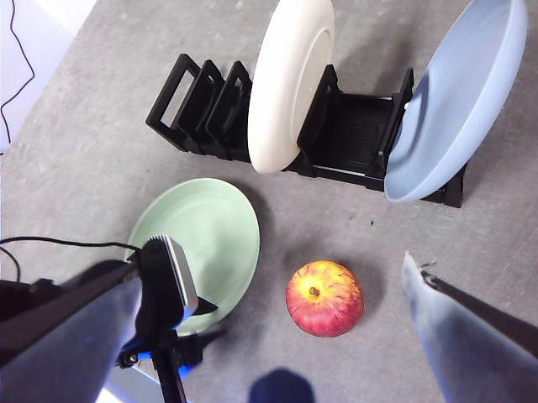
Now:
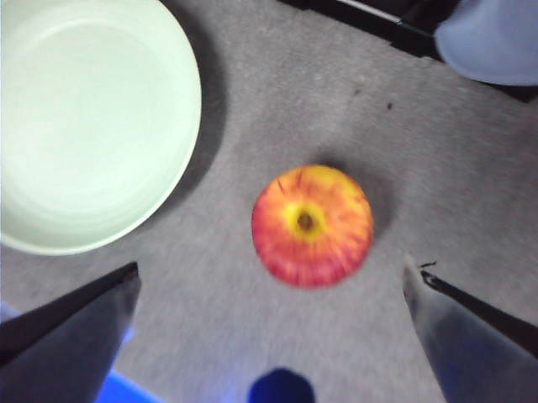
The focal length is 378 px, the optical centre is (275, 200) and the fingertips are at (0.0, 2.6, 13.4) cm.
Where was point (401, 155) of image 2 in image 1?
[383, 251]
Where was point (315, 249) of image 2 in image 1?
[319, 306]
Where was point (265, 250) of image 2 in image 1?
[292, 311]
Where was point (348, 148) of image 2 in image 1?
[350, 251]
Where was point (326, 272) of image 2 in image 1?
[326, 319]
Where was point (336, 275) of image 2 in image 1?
[333, 321]
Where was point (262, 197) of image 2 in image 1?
[289, 281]
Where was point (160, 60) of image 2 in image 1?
[237, 216]
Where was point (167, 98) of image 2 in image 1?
[242, 236]
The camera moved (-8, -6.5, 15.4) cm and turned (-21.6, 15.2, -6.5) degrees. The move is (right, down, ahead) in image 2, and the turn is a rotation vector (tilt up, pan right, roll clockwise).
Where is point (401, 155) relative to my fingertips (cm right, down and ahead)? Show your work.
Same point in image 1: (383, 251)
Lens distortion: small
With the camera's turn undone = (383, 251) rotated by (21.6, -15.2, 6.5) degrees = (282, 113)
Disparity in x = 282 − 401 = -119 px
Pixels from centre = 282 − 275 = 7 px
Depth = (focal length × move right − pixels from centre × move ahead) ÷ disparity = (378 × (-8) − 7 × 15.4) ÷ (-119) = (-3024 − 107.8) ÷ (-119) = -3131.8 ÷ (-119) = 26.3 cm
Right of the camera = (x − centre x) × depth ÷ focal length = (401 − 275) × 26.3 ÷ 378 = 8.8 cm
Down from the camera = (y − centre y) × depth ÷ focal length = (155 − 200) × 26.3 ÷ 378 = -3.1 cm
From the fingertips = (right, down, depth) − fingertips = (8.8, -3.1, 26.3) − (0.0, 2.6, 13.4) = (8.8, -5.7, 12.9) cm
Would closing now pinch that exact spot? no
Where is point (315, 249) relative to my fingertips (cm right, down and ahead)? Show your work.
Same point in image 1: (319, 306)
Lens distortion: small
With the camera's turn undone = (319, 306) rotated by (21.6, -15.2, 6.5) degrees = (213, 159)
Disparity in x = 213 − 315 = -102 px
Pixels from centre = 213 − 275 = -62 px
Depth = (focal length × move right − pixels from centre × move ahead) ÷ disparity = (378 × (-8) − (-62) × 15.4) ÷ (-102) = (-3024 − (-954.8)) ÷ (-102) = -2069.2 ÷ (-102) = 20.3 cm
Right of the camera = (x − centre x) × depth ÷ focal length = (315 − 275) × 20.3 ÷ 378 = 2.1 cm
Down from the camera = (y − centre y) × depth ÷ focal length = (249 − 200) × 20.3 ÷ 378 = 2.6 cm
From the fingertips = (right, down, depth) − fingertips = (2.1, 2.6, 20.3) − (0.0, 2.6, 13.4) = (2.1, 0.0, 6.9) cm
Would closing now pinch that exact spot? no
